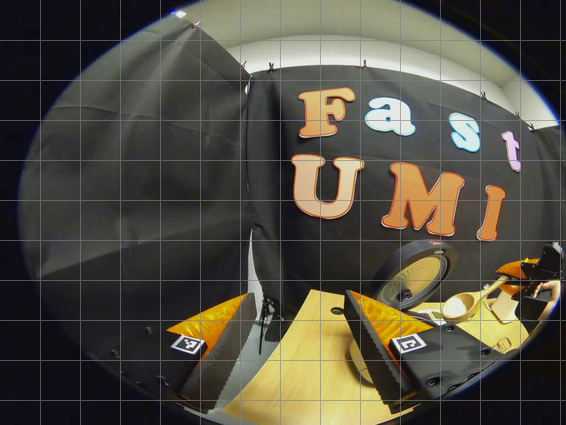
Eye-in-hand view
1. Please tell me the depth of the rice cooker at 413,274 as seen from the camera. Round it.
0.34m
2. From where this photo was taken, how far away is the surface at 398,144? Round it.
0.68m
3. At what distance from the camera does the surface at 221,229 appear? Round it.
0.79m
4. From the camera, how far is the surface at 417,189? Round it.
0.66m
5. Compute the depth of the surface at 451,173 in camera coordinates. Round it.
0.57m
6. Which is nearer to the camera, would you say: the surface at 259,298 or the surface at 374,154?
The surface at 374,154
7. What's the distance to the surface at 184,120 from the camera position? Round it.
0.53m
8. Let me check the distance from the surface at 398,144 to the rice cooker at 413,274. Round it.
0.65m
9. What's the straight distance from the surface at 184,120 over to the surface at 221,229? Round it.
0.53m
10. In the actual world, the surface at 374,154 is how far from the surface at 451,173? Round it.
0.39m
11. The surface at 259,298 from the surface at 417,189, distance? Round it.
1.18m
